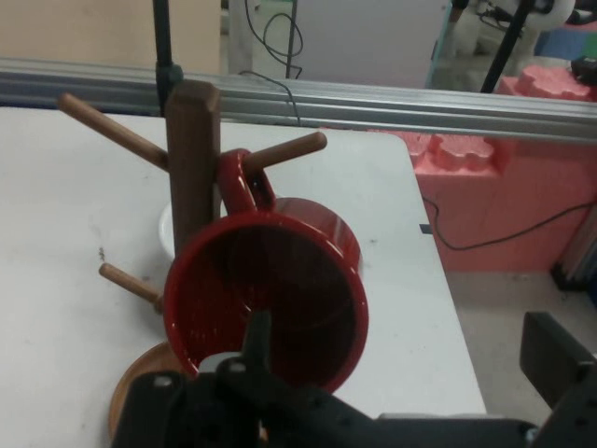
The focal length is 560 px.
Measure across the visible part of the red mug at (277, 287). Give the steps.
Actual size ≈ 9.4 cm
Edges: (186, 247), (367, 327)
Size in pixels = √((367 - 186)² + (327 - 247)²) = 198 px
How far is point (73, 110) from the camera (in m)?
0.28
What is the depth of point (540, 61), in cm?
215.0
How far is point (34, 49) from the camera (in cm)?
102.9
